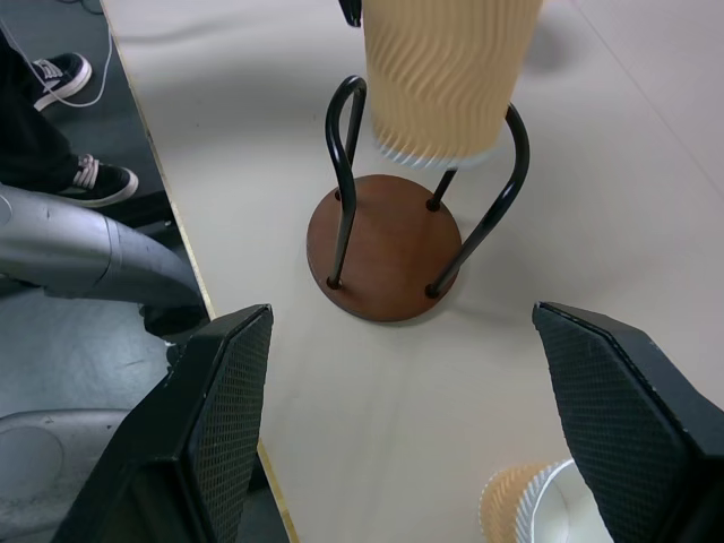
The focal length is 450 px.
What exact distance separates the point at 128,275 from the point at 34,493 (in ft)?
0.74

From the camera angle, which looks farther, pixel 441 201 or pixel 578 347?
pixel 441 201

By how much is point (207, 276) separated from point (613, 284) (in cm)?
28.7

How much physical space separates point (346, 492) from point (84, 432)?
242mm

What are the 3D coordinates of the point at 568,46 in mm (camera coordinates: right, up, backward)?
(195, 206, -403)

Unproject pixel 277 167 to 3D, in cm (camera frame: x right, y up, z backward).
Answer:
(-5.6, 7.5, -32.4)

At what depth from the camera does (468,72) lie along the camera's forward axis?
152 mm

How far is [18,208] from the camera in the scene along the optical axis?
1.332 ft

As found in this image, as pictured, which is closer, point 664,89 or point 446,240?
point 446,240

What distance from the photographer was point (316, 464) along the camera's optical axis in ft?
0.86

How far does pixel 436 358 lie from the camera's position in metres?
0.29

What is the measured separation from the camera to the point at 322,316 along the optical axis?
0.29 metres

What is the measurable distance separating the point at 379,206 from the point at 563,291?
145 mm

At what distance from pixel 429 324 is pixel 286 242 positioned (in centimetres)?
11.1

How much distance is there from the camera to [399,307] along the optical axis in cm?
29.1

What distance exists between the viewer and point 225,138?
327 millimetres

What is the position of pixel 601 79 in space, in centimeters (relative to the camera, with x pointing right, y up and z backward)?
(22.0, 17.2, -39.4)

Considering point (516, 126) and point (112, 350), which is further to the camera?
point (112, 350)

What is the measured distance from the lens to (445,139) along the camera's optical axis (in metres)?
0.17

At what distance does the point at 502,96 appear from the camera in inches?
6.57

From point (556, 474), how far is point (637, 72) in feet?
1.24

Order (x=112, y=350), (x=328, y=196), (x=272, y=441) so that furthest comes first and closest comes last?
(x=112, y=350) > (x=328, y=196) > (x=272, y=441)

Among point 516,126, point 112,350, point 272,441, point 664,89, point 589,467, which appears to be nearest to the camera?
point 589,467
